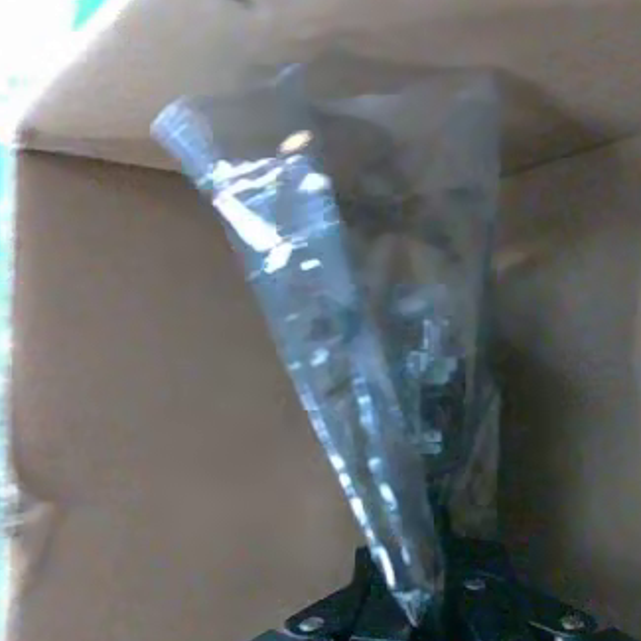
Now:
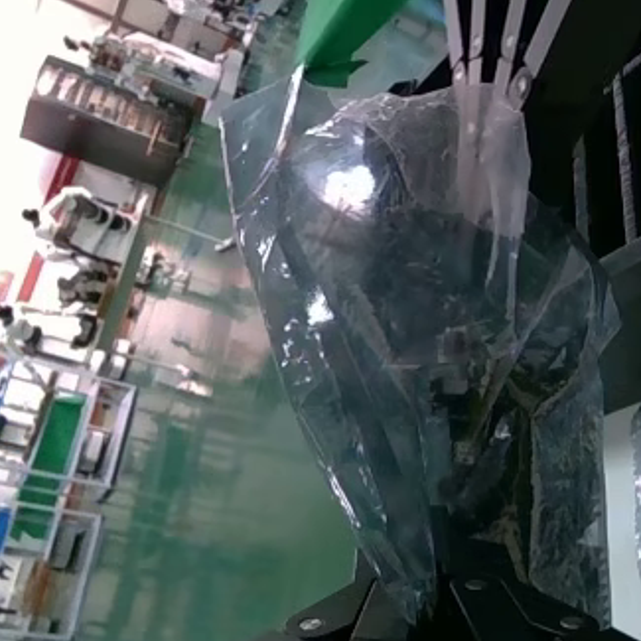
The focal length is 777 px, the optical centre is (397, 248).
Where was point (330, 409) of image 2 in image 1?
moved
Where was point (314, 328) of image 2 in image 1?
moved
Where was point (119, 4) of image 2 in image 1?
out of view
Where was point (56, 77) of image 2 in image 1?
out of view
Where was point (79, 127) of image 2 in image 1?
out of view
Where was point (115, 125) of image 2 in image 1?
out of view
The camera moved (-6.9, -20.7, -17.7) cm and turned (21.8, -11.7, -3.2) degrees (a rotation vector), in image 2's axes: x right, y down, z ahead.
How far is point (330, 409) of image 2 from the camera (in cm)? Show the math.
Same point in image 1: it moved, so can't triangulate
Depth ≈ 14.8 cm
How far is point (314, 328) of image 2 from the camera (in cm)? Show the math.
Same point in image 1: it moved, so can't triangulate
Depth ≈ 15.2 cm
